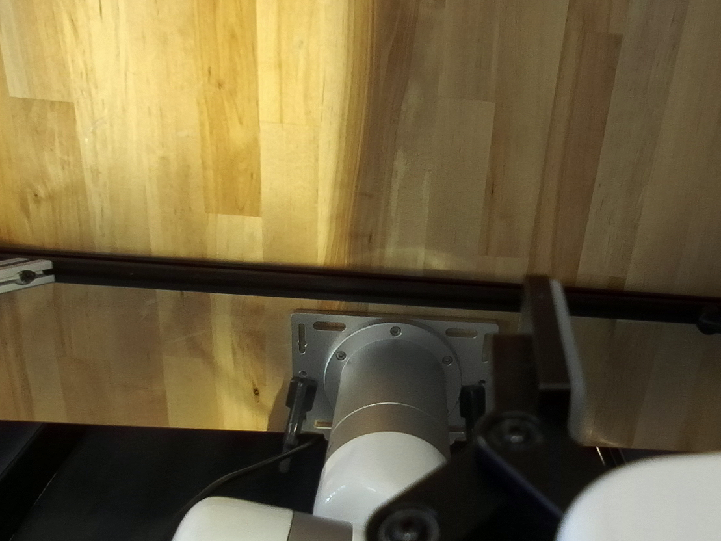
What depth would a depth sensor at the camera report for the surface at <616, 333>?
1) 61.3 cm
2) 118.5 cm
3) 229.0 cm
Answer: 1
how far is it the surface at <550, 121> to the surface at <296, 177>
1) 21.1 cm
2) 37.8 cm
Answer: 1
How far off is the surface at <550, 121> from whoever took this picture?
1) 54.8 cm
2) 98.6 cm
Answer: 1
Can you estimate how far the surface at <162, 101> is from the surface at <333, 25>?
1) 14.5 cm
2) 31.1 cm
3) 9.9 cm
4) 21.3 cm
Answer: 1
